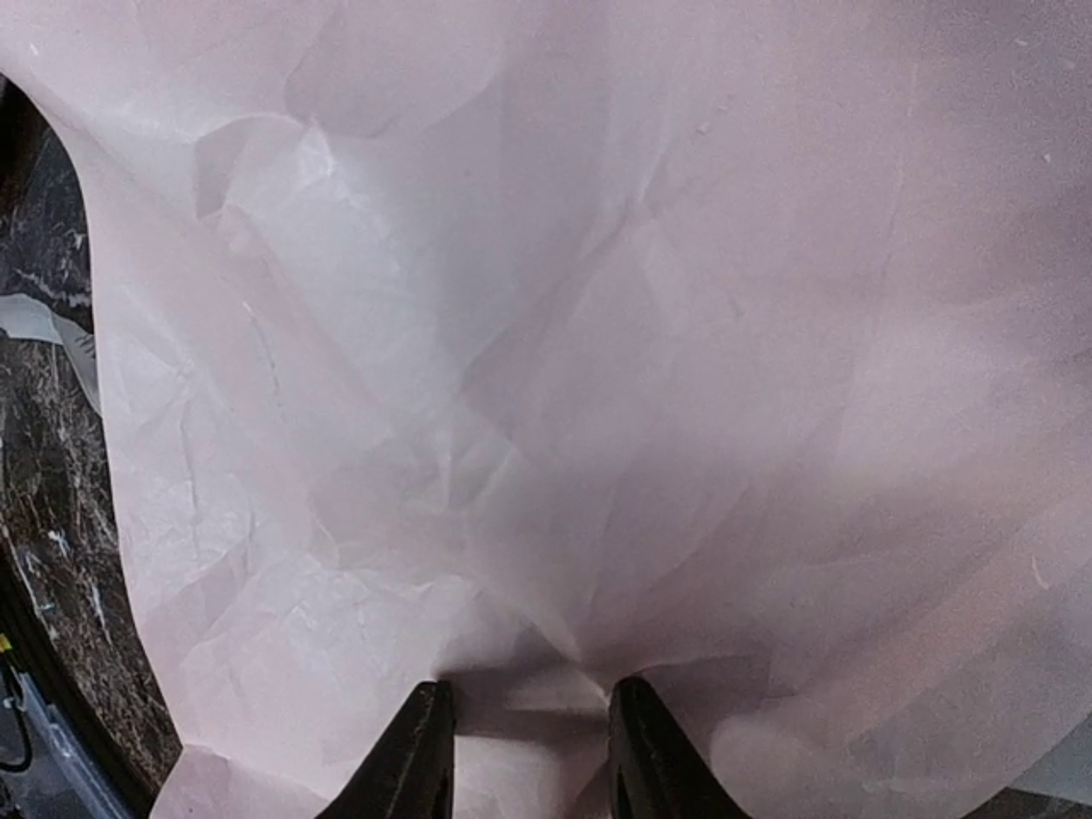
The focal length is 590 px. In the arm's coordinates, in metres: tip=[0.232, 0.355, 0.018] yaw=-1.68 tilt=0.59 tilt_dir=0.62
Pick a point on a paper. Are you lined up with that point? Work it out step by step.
Paper: at (558, 348)
Where the gripper would land: (532, 707)
Offset right in the image ~ 0.008 m
Offset up in the image ~ 0.061 m
Image right, in the arm's axes = (cos(yaw), sin(yaw)) = (cos(-1.68), sin(-1.68)) = (-0.109, -0.994)
Image up, in the arm's axes = (-sin(yaw), cos(yaw)) = (0.994, -0.109)
Move = offset right * image right + offset up * image up = 0.008 * (-0.109, -0.994) + 0.061 * (0.994, -0.109) = (0.060, -0.015) m
Goal = tip + move = (0.232, 0.355) + (0.060, -0.015) = (0.292, 0.340) m
Length of the move = sqrt(0.060**2 + (-0.015)**2) = 0.062 m
Lined up (within 0.02 m)? 0.062 >= 0.02, so no
